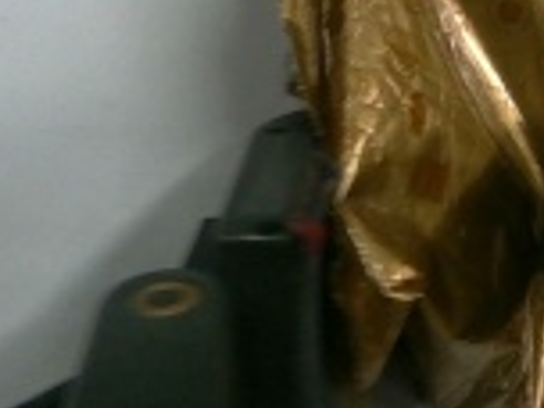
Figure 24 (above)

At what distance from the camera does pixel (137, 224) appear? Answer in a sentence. The photo places pixel (137, 224) at a depth of 109 mm.
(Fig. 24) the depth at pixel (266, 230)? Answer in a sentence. Measured from the camera, pixel (266, 230) is 74 mm away.
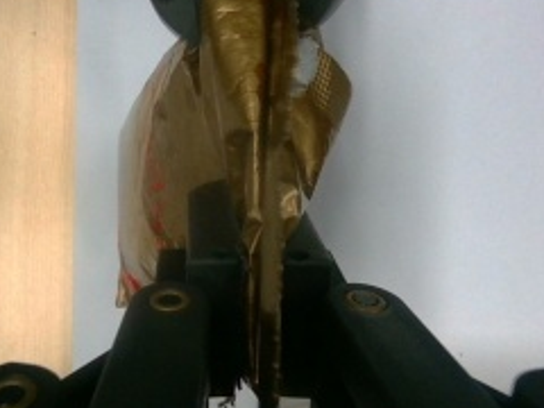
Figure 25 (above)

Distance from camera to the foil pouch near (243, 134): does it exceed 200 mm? no
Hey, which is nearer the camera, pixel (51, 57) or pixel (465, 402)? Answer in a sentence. Comparing pixel (51, 57) and pixel (465, 402), the smaller distance from the camera belongs to pixel (465, 402).
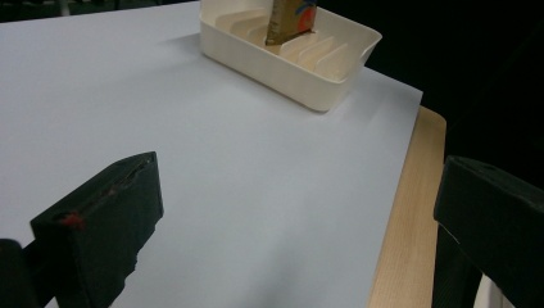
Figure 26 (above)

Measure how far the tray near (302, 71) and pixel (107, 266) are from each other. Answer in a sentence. The distance of the tray near (302, 71) from pixel (107, 266) is about 310 mm.
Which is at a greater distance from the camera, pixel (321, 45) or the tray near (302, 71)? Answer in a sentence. Comparing how far pixel (321, 45) and the tray near (302, 71) are from the camera, the farther is pixel (321, 45).
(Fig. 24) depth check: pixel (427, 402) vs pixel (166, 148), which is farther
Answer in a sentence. Out of pixel (427, 402) and pixel (166, 148), the one further from the camera is pixel (166, 148).
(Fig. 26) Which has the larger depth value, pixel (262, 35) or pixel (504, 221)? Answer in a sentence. Of pixel (262, 35) and pixel (504, 221), the more distant from the viewpoint is pixel (262, 35).
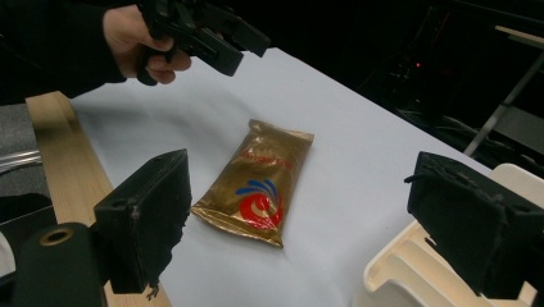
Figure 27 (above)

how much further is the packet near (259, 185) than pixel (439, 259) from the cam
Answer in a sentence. In this image, the packet near (259, 185) is behind pixel (439, 259) by roughly 79 mm.
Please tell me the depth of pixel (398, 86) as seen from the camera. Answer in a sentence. Pixel (398, 86) lies at roughly 1902 mm from the camera.
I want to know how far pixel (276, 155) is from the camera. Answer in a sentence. Pixel (276, 155) is at a depth of 344 mm.
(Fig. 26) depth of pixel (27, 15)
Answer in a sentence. Measured from the camera, pixel (27, 15) is 1601 mm away.
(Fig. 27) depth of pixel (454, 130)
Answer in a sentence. From where the picture was taken, pixel (454, 130) is about 1901 mm away.
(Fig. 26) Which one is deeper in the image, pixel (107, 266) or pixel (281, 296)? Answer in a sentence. Comparing how far pixel (281, 296) and pixel (107, 266) are from the camera, the farther is pixel (281, 296).
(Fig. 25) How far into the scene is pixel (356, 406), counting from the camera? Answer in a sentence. The scene depth at pixel (356, 406) is 64 mm.
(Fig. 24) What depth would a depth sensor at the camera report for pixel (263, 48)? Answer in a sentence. The distance from the camera to pixel (263, 48) is 123 mm.
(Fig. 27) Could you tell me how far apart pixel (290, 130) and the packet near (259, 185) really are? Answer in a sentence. The distance separating pixel (290, 130) and the packet near (259, 185) is roughly 138 mm.
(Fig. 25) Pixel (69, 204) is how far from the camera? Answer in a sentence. In camera coordinates, pixel (69, 204) has a depth of 282 mm.
